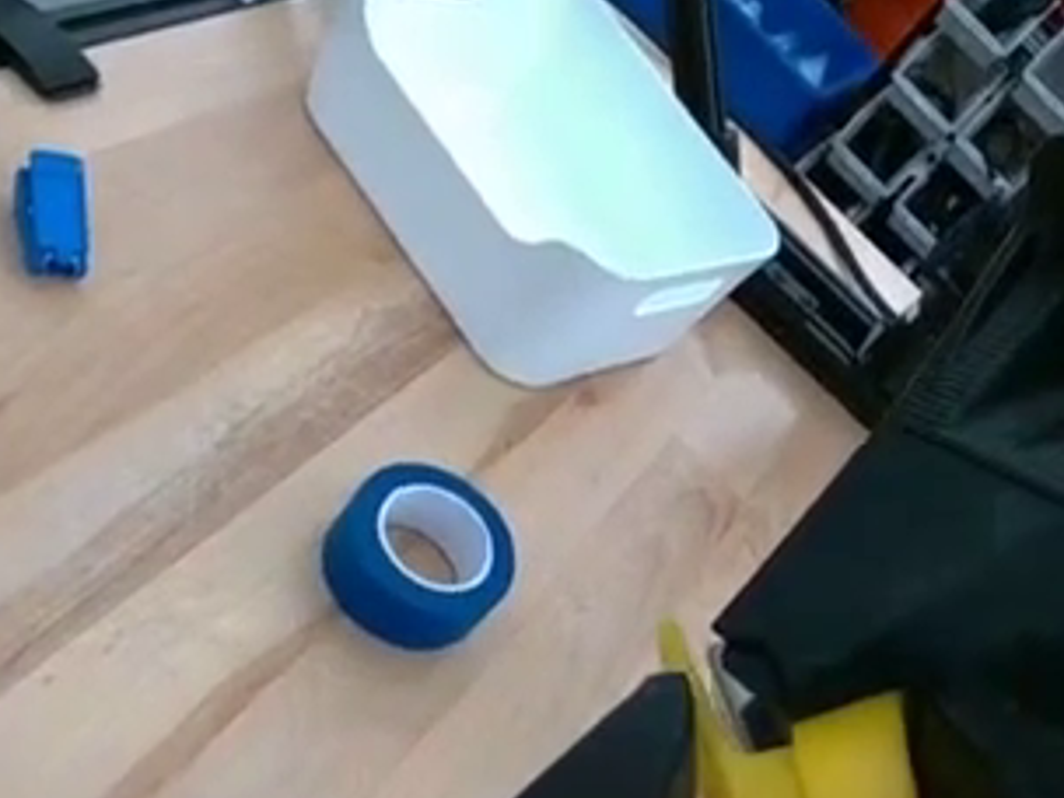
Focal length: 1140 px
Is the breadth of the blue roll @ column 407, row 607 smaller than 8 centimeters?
Yes
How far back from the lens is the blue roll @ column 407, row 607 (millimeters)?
Maybe 368 millimeters.
